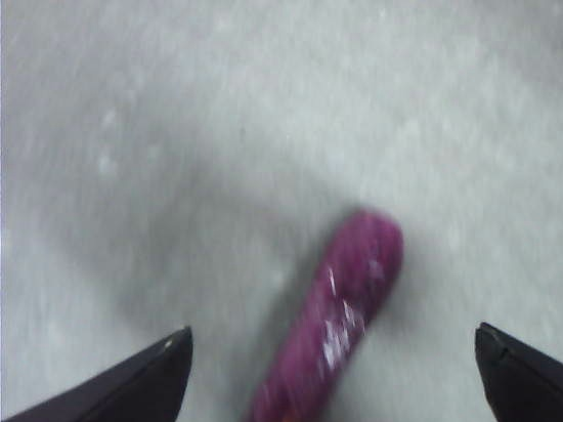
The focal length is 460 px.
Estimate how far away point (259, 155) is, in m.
0.290
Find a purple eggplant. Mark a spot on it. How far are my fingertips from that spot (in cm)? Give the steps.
Where the fingertips would meet: at (335, 340), depth ≈ 13.3 cm
Purple eggplant: at (358, 270), depth ≈ 22.9 cm
Forward = object depth - fingertip depth = 22.9 - 13.3 = 9.6 cm
Right of the fingertips ≈ 1.2 cm
Down from the fingertips ≈ -1.5 cm
Straight-line distance = sqrt(forward^2 + right^2 + down^2) = sqrt(9.6^2 + 1.2^2 + (-1.5)^2) = 9.8 cm
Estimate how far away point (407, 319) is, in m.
0.256
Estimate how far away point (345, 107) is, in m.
0.287
